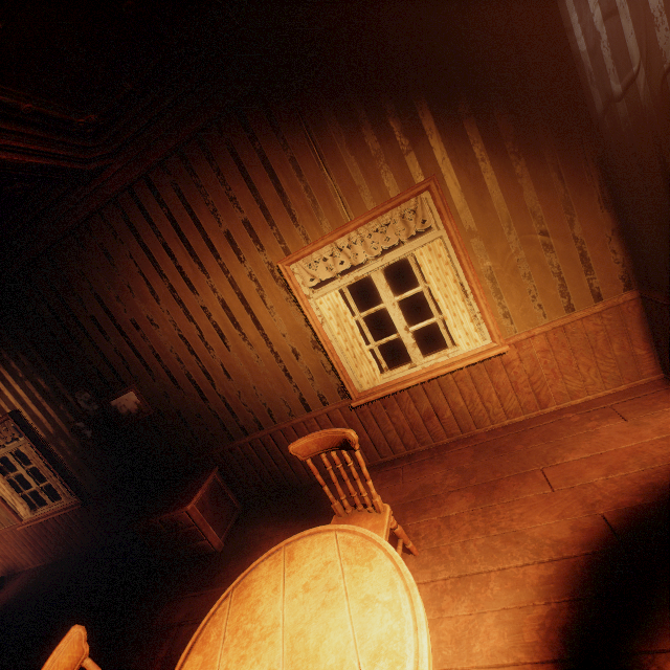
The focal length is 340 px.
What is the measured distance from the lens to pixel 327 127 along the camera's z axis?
2.79 metres

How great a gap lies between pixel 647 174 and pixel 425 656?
2.99 meters

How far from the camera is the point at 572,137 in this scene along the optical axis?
253 centimetres

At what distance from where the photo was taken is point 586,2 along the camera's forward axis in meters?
2.06

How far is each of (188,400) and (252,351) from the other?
1.12 m

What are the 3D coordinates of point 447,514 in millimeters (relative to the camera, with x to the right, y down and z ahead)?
(931, 1485, 2771)

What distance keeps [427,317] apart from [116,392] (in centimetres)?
880

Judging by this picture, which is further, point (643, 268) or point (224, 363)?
point (224, 363)

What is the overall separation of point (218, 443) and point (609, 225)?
4.52 m

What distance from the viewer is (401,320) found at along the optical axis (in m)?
3.24

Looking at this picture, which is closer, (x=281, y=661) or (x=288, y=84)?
(x=281, y=661)

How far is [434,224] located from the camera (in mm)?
2906

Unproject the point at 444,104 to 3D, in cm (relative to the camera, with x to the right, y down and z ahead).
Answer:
(85, -179, 260)

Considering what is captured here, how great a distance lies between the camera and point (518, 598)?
202 cm

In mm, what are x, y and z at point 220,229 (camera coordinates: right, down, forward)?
(-1111, -1020, 3248)

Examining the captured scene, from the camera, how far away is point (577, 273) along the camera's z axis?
284 cm

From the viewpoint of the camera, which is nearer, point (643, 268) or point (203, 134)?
point (643, 268)

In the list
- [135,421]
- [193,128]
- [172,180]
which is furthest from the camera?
[135,421]

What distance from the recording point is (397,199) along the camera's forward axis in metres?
2.80

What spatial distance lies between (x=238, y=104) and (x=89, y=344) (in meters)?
3.18

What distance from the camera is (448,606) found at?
7.09 feet

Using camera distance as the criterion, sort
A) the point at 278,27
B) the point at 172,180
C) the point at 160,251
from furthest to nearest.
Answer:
1. the point at 160,251
2. the point at 172,180
3. the point at 278,27

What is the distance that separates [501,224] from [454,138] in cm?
79
